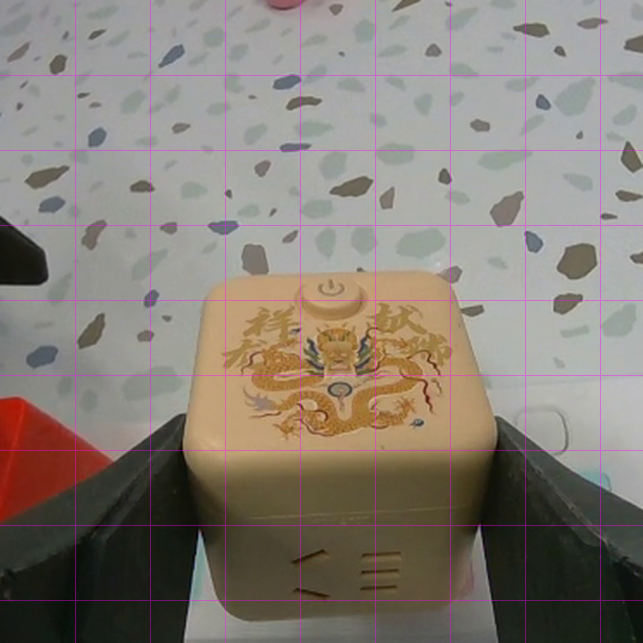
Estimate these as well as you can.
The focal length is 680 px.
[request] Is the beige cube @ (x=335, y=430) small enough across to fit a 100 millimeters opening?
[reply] yes
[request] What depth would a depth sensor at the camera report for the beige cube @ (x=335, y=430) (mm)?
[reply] 117
